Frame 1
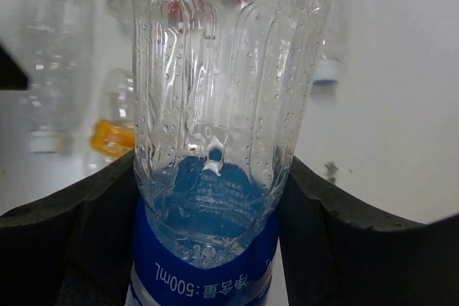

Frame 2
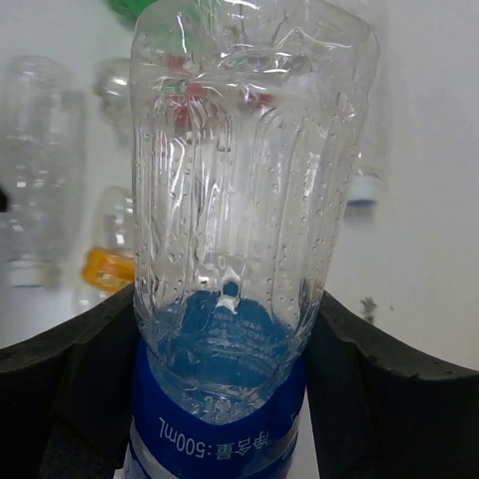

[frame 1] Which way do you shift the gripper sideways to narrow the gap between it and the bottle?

Left

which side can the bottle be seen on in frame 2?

Left

